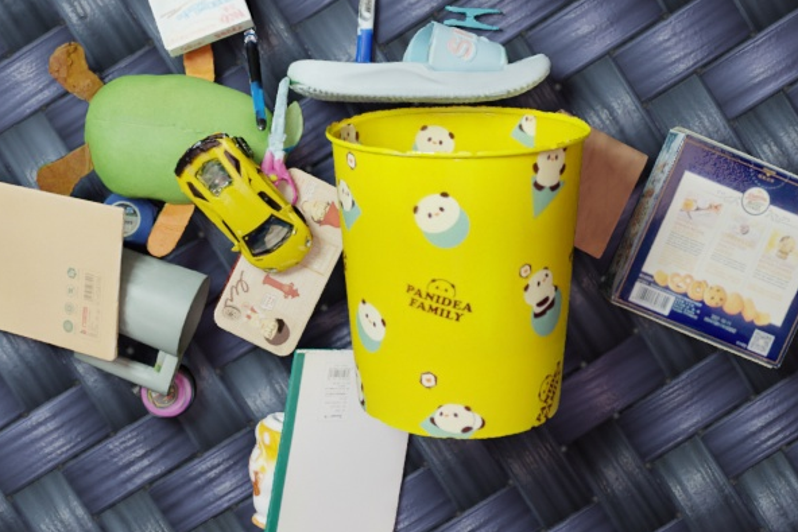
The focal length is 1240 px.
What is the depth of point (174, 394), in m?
1.21
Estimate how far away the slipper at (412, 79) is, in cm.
116.2
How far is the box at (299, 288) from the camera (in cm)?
120.3
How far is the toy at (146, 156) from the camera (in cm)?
118.0
